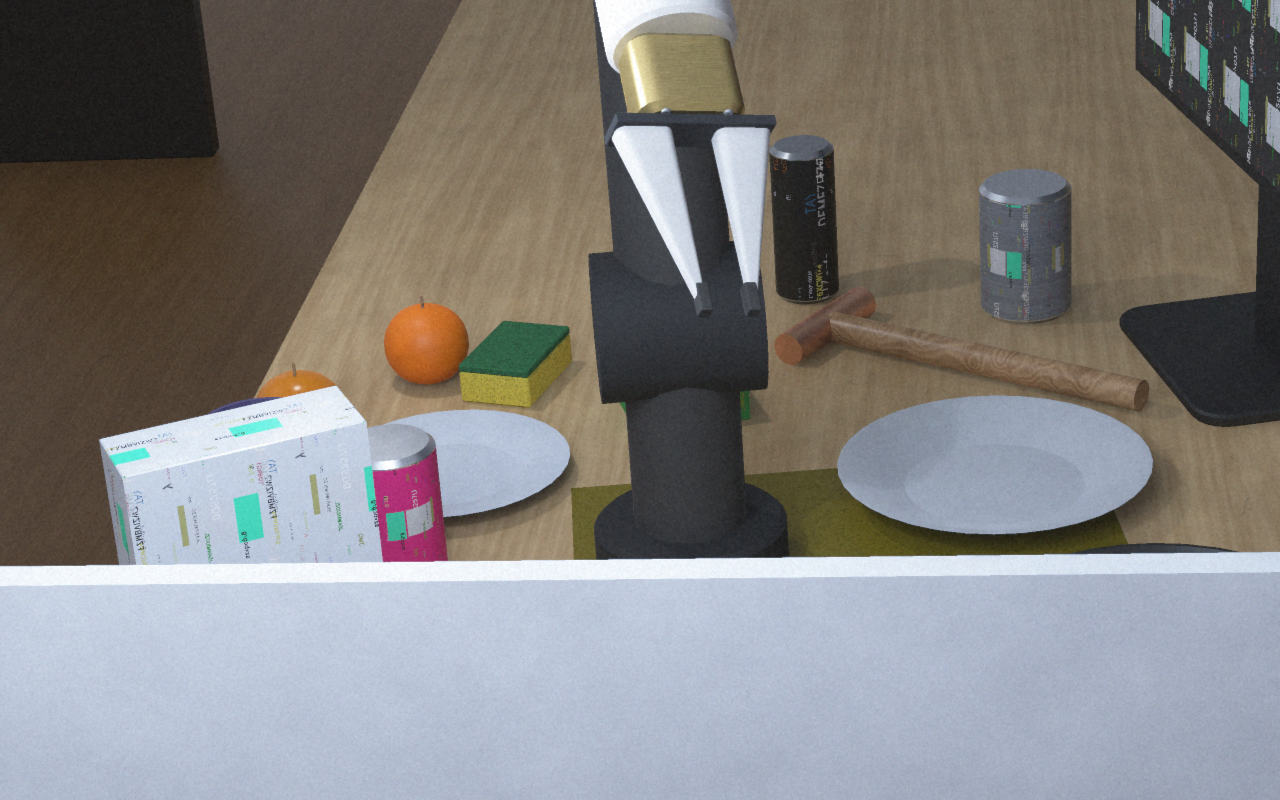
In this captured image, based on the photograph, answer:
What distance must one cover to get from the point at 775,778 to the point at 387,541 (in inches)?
21.42

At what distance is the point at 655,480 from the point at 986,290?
50.9 cm

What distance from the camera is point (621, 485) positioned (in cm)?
208.2

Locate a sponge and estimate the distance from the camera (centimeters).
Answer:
(515,363), 221.8 centimeters

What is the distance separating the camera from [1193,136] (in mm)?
2678

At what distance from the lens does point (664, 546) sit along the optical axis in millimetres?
1915

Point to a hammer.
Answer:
(951,353)

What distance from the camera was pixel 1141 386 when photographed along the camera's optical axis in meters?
2.13

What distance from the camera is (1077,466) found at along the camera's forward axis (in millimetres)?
2052

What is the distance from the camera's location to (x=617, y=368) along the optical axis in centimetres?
184.7

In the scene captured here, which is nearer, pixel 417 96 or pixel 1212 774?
pixel 1212 774

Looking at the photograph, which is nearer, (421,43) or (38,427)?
(38,427)

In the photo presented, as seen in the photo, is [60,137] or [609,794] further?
[60,137]

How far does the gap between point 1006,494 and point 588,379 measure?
396 mm

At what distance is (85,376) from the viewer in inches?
166.85

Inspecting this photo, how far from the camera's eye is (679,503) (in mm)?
1905

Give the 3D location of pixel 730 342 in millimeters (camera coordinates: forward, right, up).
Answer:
(1844, 59, 37)

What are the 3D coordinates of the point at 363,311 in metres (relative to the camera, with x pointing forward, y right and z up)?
(2.419, -0.236, 0.076)

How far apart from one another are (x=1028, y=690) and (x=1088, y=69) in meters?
1.60
